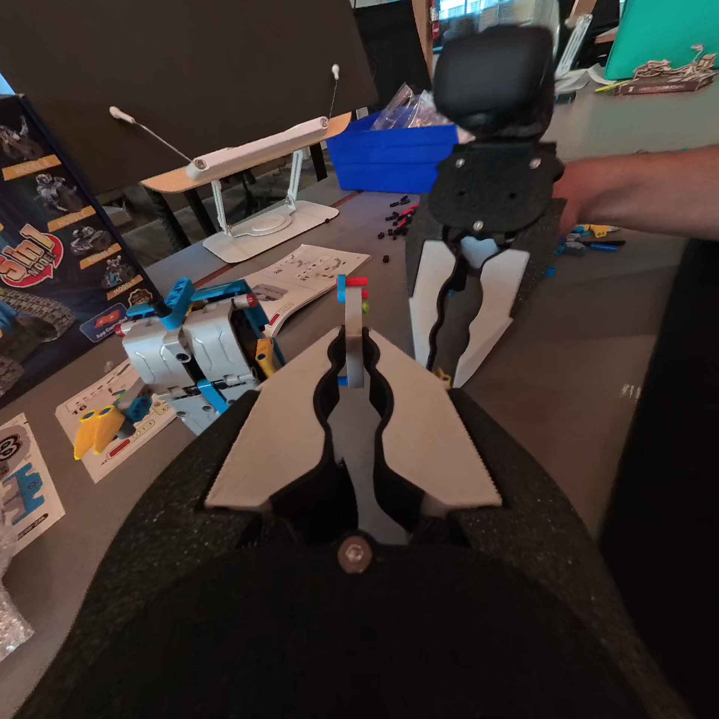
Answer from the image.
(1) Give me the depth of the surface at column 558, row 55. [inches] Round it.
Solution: 47 in.
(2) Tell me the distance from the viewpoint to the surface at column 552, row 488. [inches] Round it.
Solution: 3 in.
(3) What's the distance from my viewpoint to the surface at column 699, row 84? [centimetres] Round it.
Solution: 72 cm.
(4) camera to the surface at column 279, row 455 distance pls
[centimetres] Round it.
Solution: 7 cm.
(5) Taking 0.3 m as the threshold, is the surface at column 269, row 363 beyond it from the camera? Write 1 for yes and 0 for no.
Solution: 0
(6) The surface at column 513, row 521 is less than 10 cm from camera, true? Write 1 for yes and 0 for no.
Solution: 1
